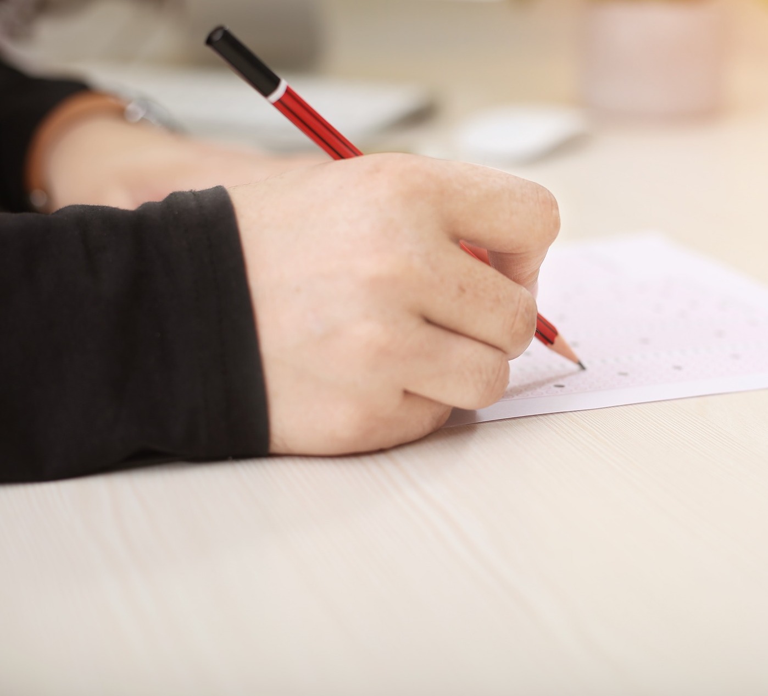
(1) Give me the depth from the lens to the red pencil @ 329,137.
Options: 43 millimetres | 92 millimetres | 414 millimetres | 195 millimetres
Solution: 414 millimetres
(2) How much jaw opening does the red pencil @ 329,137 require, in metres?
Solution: 0.007 metres
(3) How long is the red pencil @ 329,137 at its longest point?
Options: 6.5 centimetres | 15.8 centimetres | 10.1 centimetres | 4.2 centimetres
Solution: 15.8 centimetres
